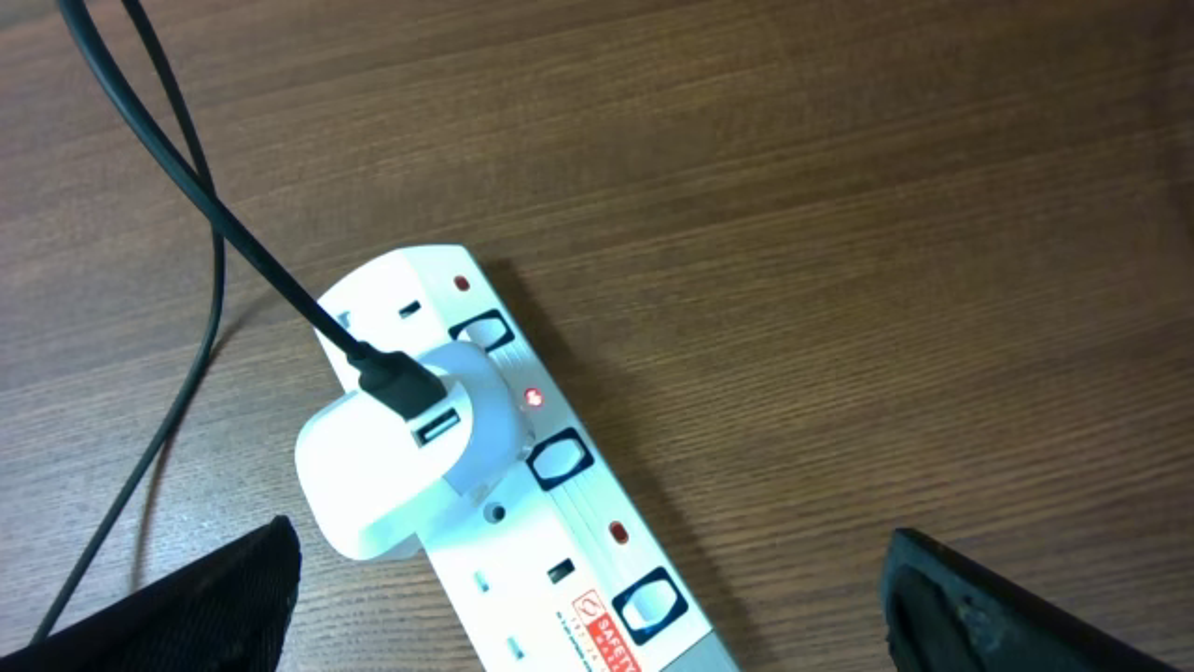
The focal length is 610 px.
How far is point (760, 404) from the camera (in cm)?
22.4
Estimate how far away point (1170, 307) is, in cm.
21.8
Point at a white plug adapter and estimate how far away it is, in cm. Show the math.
Location: (396, 475)
Endpoints: (316, 515), (508, 387)
Apparent span = sqrt((508 - 316)**2 + (515 - 387)**2) = 231 px
Actual span ~ 6.7 cm
Depth = focal length * actual span / apparent span = 610 * 6.7 / 231 = 17.7 cm
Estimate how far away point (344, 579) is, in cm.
22.1
